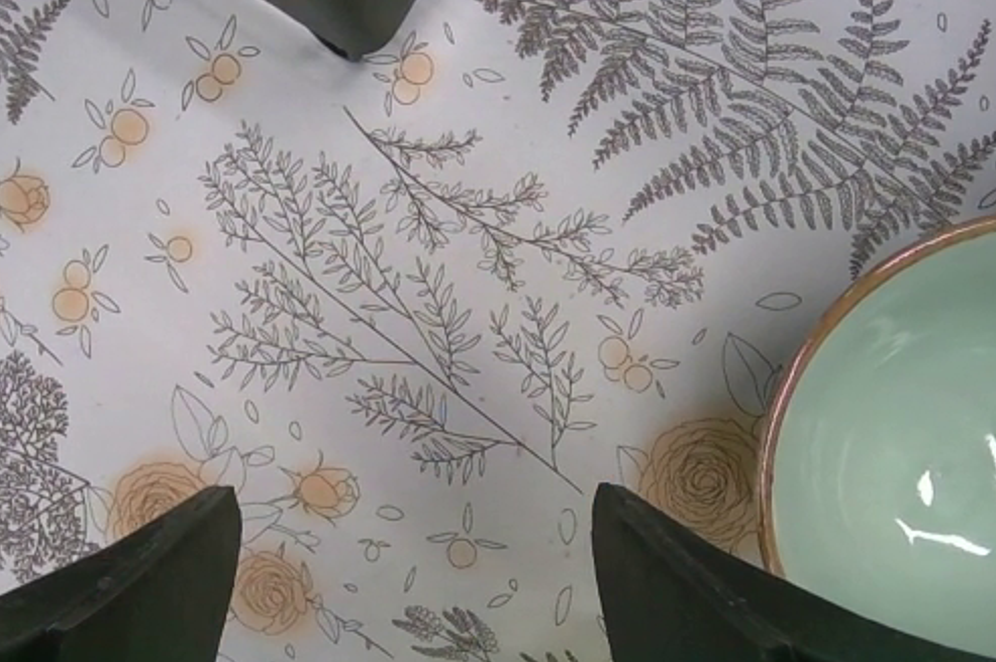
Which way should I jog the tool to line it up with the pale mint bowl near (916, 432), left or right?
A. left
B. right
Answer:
B
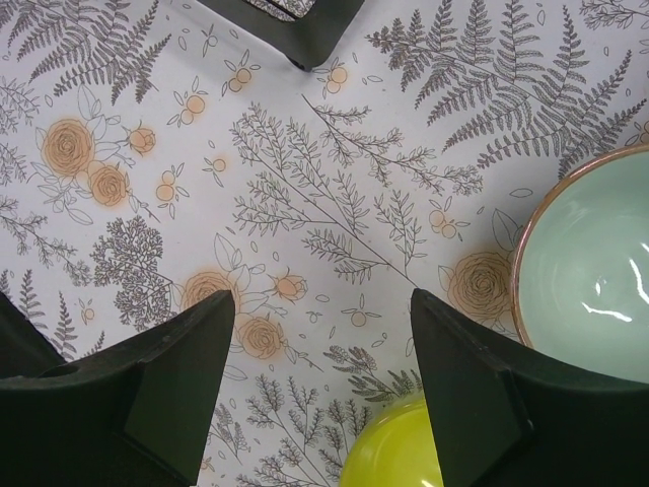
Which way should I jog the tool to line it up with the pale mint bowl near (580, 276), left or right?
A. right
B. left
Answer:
A
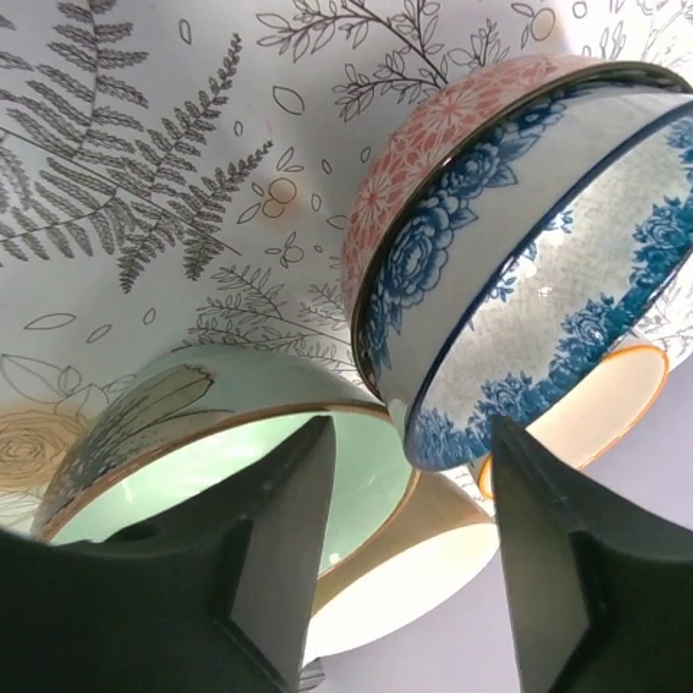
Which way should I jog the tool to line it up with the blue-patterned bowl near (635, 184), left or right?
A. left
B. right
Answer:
B
